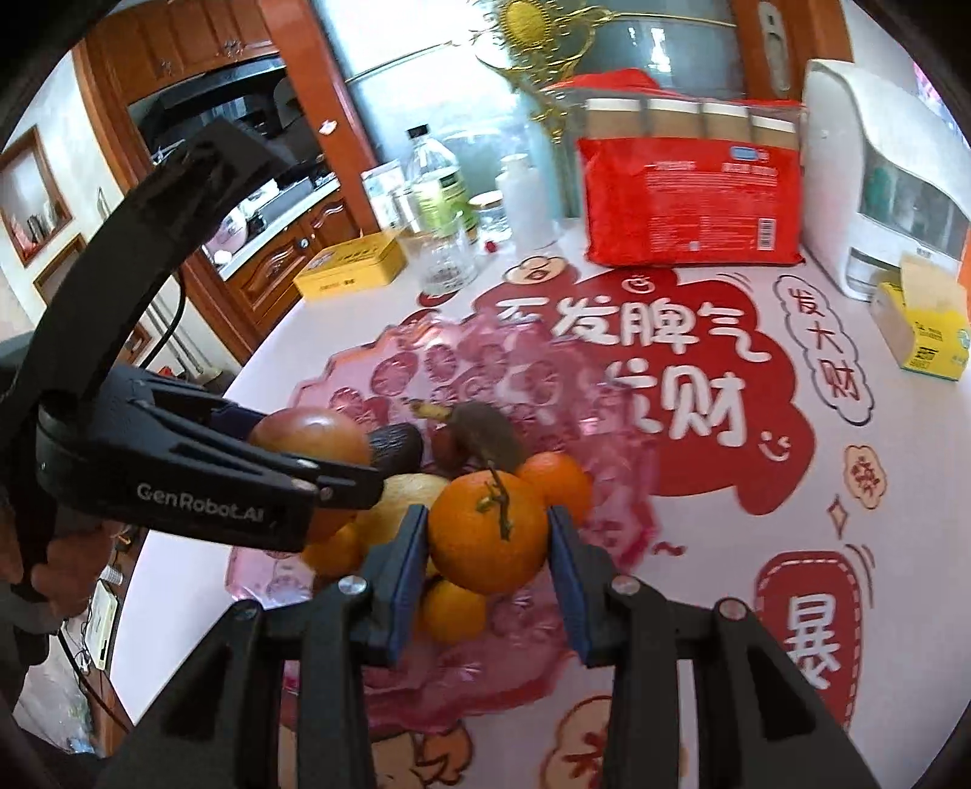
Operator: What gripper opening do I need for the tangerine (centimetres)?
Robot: Approximately 3.6 centimetres.
